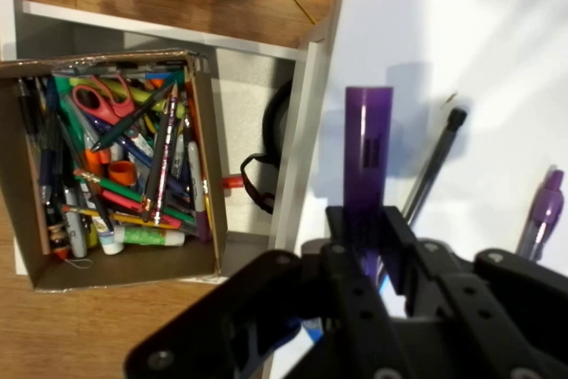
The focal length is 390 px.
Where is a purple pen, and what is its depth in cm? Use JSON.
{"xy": [543, 216], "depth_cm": 21.9}
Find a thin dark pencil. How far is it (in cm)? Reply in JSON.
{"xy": [434, 162], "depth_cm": 20.8}
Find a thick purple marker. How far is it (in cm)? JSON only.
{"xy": [368, 136], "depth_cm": 14.8}
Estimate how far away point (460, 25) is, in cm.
19.2
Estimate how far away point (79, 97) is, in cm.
40.8
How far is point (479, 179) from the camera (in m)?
0.220
